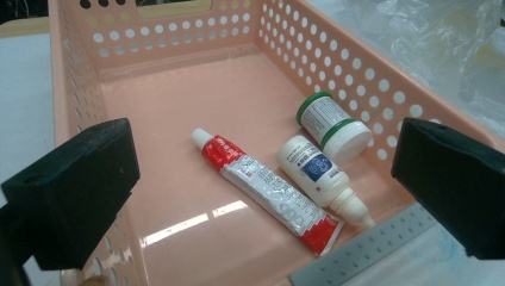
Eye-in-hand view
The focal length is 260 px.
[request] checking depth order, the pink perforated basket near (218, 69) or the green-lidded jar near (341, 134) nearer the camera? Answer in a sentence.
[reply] In the comparison between the pink perforated basket near (218, 69) and the green-lidded jar near (341, 134), the closer to the camera is the green-lidded jar.
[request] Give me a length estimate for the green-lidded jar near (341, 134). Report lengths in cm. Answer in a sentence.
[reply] A ruler laid along the green-lidded jar near (341, 134) would read about 6.3cm.
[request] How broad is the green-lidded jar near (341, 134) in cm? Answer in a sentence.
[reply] The width across the green-lidded jar near (341, 134) works out to 3.3cm.
